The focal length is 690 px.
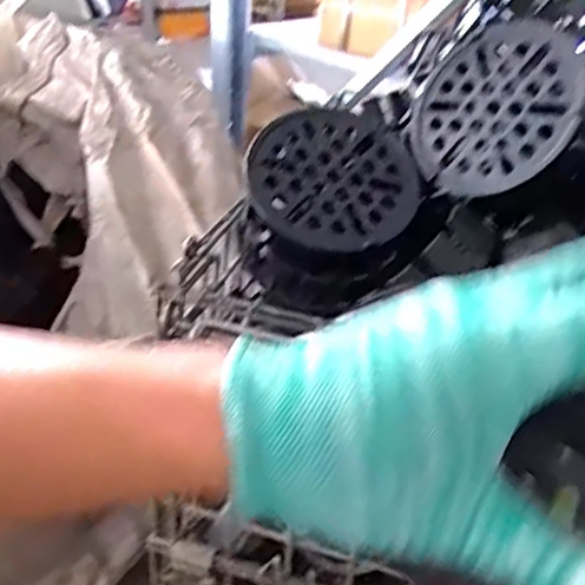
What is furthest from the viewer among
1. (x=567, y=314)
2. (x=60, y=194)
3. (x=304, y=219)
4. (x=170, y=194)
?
(x=60, y=194)

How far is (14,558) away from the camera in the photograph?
71.6 centimetres

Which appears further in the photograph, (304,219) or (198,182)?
(198,182)

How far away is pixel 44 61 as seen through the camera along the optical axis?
1.14 m

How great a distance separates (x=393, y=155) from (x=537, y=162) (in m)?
0.12

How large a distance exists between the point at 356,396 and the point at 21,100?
1.10 metres

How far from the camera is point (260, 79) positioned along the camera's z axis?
1529 mm

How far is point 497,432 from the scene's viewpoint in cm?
20.8

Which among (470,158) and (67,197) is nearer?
(470,158)

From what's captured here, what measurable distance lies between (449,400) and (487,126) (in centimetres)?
35.3

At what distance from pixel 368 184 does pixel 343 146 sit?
39 mm

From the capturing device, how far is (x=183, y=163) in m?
0.99

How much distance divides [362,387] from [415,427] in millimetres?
20

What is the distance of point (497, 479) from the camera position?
214mm

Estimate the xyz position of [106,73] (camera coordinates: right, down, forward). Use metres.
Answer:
(-0.276, -0.326, 1.035)

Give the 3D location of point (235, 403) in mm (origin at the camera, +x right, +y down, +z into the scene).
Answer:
(-19, 36, 228)

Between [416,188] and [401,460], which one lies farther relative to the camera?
[416,188]

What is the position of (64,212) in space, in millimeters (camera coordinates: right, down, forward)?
(-400, -140, 1225)

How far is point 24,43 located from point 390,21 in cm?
61.0

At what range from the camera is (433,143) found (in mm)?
541

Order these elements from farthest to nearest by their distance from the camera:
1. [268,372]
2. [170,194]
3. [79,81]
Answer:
1. [79,81]
2. [170,194]
3. [268,372]

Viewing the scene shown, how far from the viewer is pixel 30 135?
1.19 m

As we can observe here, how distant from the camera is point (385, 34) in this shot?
120.4 centimetres
